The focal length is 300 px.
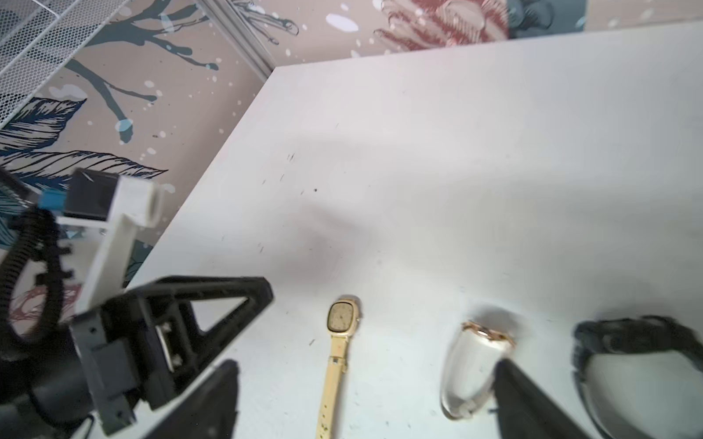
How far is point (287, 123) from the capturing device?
0.551m

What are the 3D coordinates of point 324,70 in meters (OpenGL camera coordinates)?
(-0.052, 0.274, -0.572)

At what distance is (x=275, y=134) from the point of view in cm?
55.2

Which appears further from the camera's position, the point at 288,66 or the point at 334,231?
the point at 288,66

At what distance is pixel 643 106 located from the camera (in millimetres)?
257

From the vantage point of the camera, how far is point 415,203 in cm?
33.5

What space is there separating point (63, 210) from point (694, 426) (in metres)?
0.403

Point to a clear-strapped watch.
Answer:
[471,370]

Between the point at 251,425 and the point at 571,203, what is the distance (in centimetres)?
36.9

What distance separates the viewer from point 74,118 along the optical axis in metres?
0.521

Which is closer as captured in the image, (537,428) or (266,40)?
(537,428)

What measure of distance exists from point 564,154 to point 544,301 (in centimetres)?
13.7

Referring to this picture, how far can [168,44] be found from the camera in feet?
1.932

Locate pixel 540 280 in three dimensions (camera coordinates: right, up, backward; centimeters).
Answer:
(15.8, -4.7, -24.1)

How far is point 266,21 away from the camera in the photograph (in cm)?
61.5

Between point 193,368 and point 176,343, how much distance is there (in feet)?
0.060

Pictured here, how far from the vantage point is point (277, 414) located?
0.309 meters

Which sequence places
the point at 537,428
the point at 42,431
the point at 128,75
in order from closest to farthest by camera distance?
the point at 537,428 < the point at 42,431 < the point at 128,75
